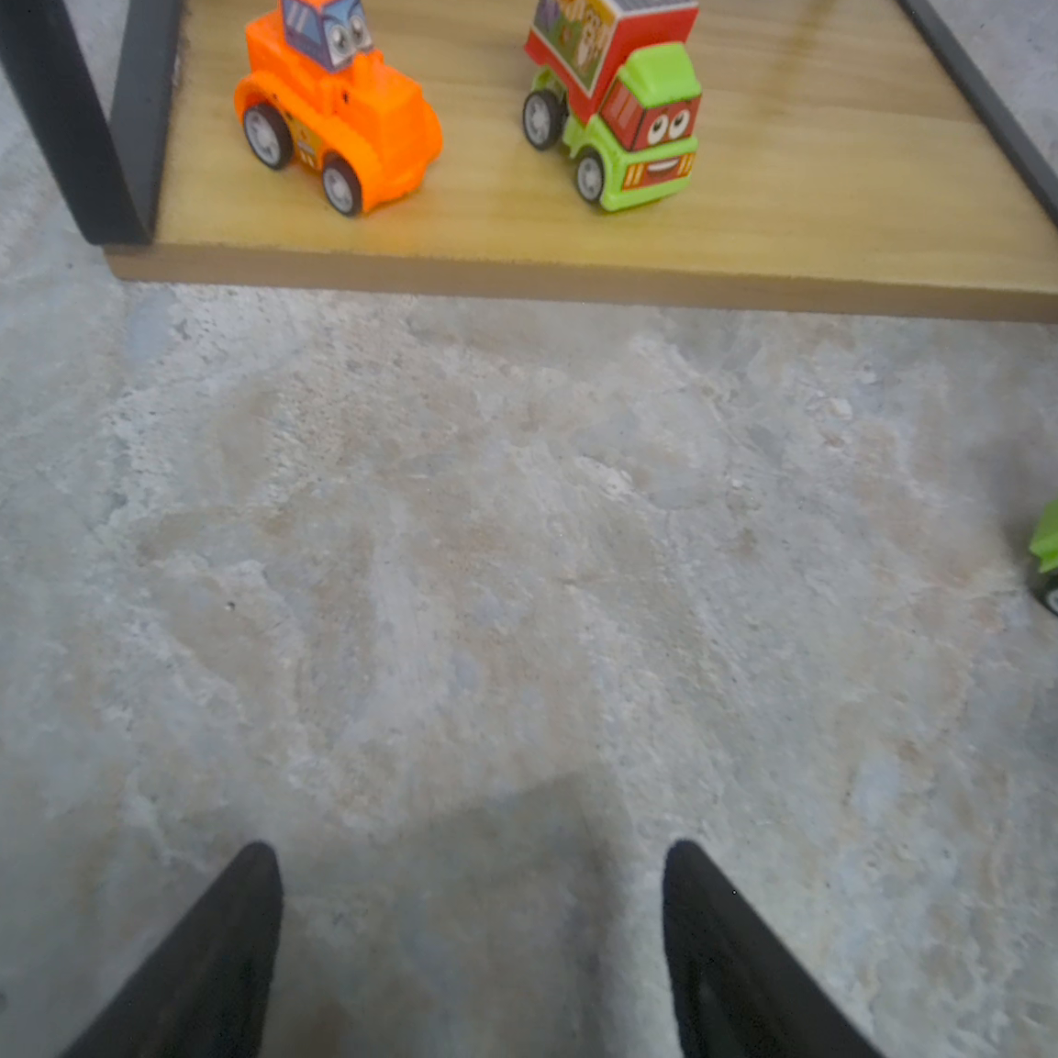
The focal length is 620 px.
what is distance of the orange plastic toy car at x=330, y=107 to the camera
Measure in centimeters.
13.7 centimeters
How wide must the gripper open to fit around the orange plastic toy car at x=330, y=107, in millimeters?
37 millimeters
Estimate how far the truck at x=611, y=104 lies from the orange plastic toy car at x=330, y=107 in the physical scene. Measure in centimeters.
6.8 centimeters
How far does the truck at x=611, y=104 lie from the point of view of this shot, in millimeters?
152 millimeters
